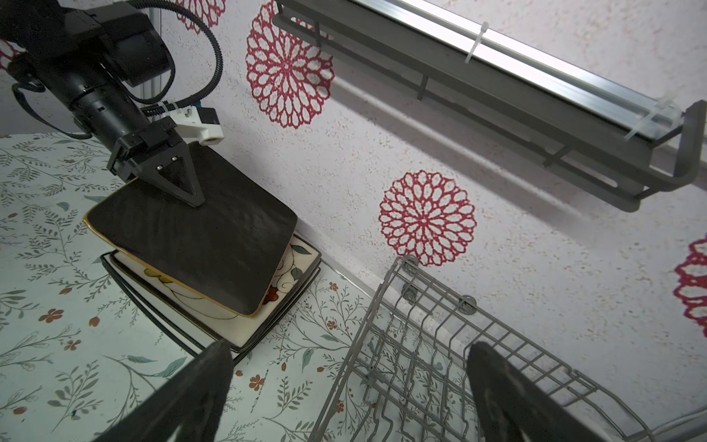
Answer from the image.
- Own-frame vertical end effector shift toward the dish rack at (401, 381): down
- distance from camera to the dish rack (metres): 0.37
